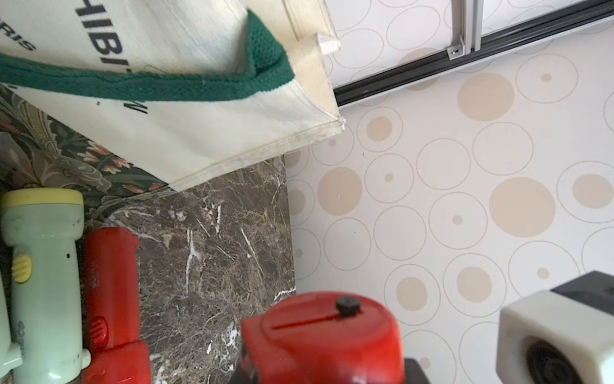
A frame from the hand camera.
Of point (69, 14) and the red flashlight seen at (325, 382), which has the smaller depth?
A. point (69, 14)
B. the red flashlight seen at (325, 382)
B
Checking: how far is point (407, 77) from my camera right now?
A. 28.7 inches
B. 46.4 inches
A
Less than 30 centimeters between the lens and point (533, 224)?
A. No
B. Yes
A
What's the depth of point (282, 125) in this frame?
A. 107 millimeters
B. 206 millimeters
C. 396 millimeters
B
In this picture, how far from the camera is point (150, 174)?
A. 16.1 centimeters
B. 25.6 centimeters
B
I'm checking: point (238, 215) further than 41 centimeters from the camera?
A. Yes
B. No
A
